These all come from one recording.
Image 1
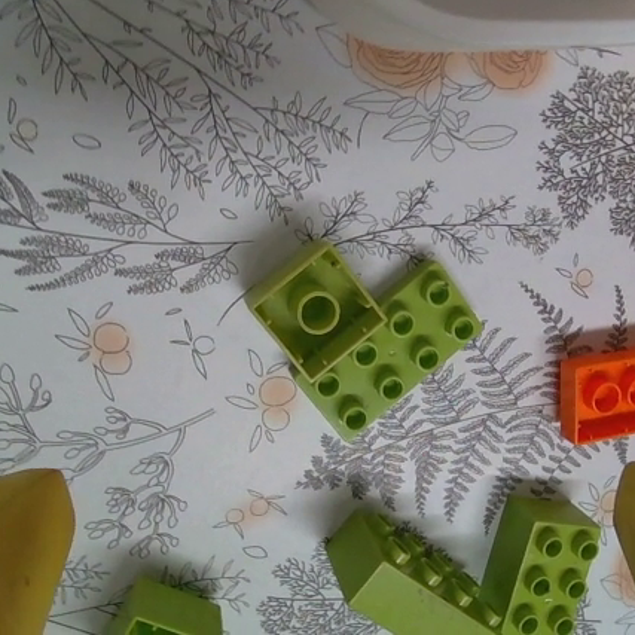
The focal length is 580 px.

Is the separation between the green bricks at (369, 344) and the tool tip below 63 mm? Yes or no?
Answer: no
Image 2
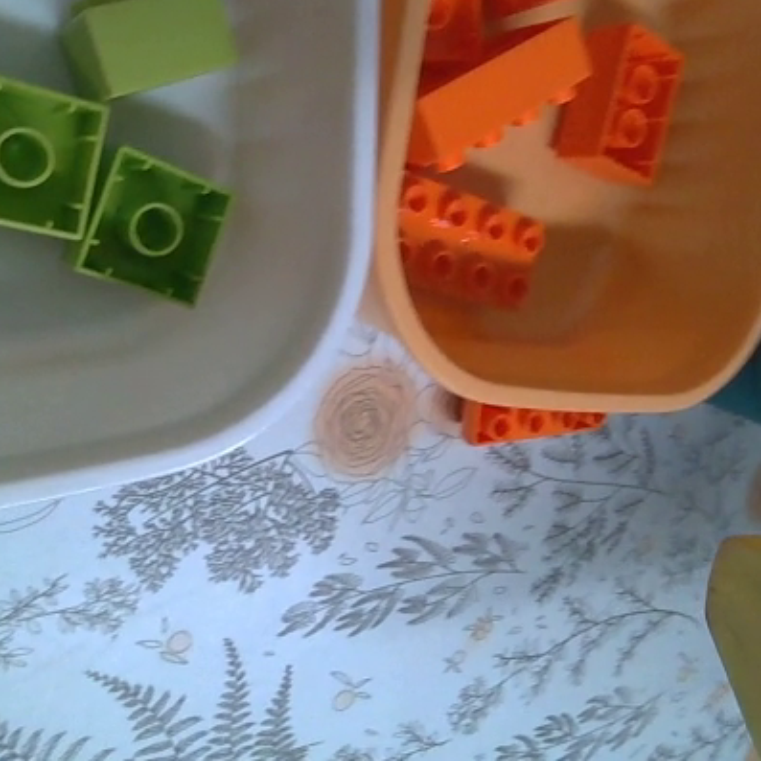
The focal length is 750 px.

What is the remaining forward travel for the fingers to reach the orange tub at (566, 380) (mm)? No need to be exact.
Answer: ~116 mm
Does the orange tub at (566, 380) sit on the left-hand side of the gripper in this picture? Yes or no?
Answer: no
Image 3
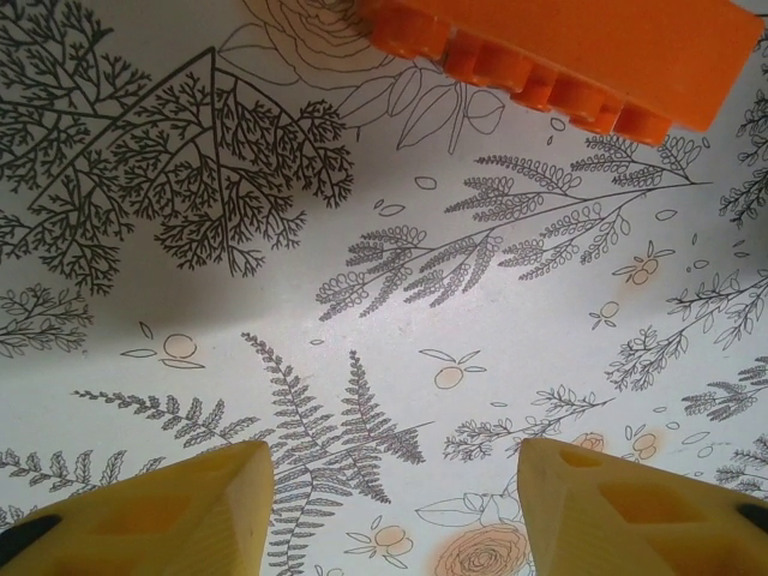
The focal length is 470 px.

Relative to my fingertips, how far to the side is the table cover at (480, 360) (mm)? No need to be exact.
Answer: right 25 mm
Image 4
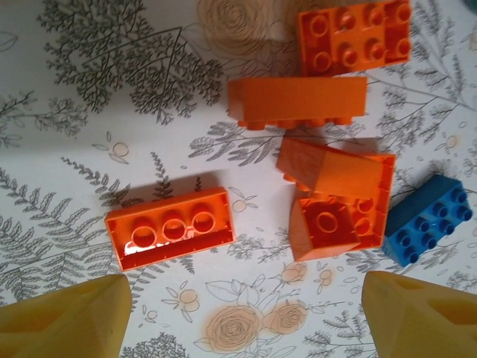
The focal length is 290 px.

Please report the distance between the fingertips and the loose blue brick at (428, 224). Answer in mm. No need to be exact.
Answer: ~155 mm
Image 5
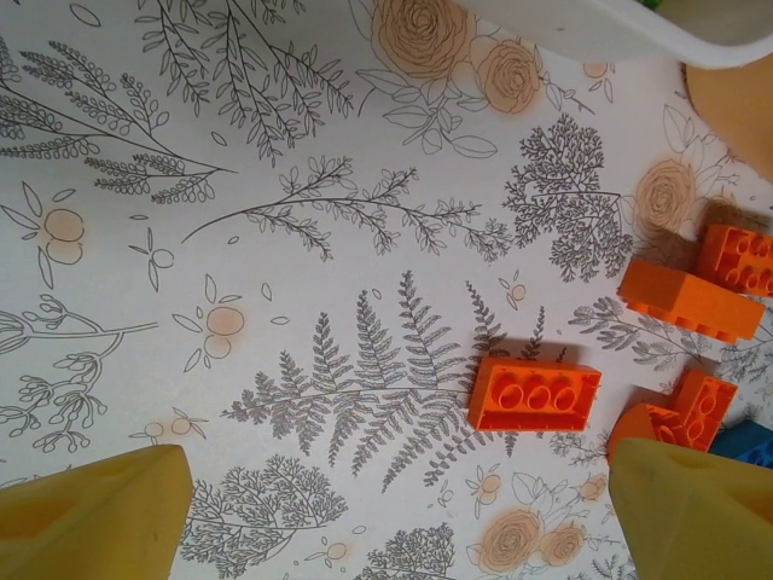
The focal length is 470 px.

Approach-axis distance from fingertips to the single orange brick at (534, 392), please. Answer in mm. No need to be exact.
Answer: ~109 mm
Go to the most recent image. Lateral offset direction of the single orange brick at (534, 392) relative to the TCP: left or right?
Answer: right
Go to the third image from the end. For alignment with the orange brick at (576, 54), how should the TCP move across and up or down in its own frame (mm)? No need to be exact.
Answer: right 29 mm; up 73 mm
